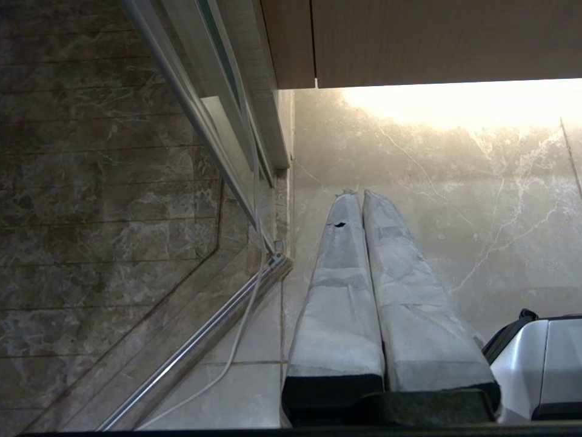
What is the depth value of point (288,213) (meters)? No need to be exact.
About 0.70 meters.
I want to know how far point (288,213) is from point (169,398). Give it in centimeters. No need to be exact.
About 35 centimeters.
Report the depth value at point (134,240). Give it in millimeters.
About 701 millimeters.
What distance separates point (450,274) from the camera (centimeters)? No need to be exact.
About 67 centimeters.
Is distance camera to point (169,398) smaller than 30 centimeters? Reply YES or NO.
NO.
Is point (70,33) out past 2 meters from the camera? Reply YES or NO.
NO.
